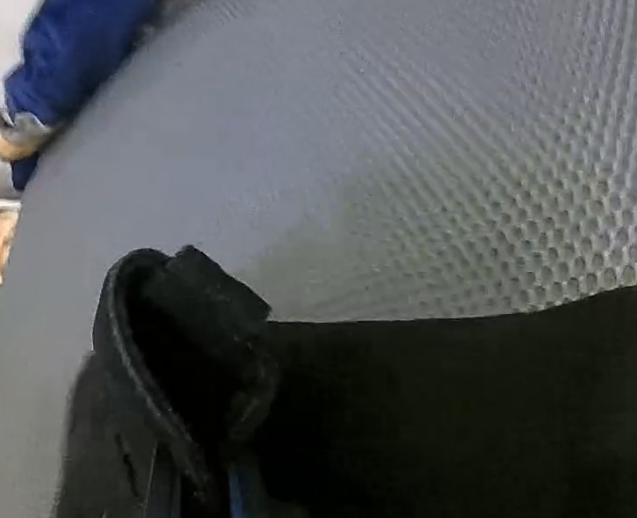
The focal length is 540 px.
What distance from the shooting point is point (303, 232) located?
0.244m

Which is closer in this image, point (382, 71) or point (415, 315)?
point (415, 315)

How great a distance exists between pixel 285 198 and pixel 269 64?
9.9 centimetres

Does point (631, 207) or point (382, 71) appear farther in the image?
point (382, 71)

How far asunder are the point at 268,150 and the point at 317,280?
90 mm

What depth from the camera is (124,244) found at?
377 mm

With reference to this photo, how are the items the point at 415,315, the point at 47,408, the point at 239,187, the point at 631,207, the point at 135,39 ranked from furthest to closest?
the point at 135,39, the point at 47,408, the point at 239,187, the point at 415,315, the point at 631,207

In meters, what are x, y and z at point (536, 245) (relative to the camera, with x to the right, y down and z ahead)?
(0.070, -0.006, 0.164)

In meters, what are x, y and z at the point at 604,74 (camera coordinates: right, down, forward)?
(0.100, -0.064, 0.161)

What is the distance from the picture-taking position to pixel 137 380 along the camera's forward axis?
10.7 centimetres

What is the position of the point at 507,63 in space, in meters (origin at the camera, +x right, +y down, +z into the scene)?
(0.075, -0.075, 0.191)

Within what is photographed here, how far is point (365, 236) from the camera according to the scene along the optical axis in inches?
8.54

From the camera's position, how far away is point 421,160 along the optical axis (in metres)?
0.209

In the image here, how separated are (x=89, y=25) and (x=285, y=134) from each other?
0.298m

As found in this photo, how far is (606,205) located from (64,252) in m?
0.456

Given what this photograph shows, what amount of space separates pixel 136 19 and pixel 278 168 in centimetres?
28.5

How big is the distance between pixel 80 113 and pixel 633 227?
0.574m

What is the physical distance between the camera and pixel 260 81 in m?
0.311

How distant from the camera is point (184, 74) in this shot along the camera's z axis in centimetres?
39.1

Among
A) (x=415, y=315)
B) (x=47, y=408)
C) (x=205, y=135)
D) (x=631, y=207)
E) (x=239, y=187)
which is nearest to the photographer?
(x=631, y=207)

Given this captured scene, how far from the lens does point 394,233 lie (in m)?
0.207

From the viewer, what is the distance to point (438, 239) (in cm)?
19.1

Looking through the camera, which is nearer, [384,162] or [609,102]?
[609,102]
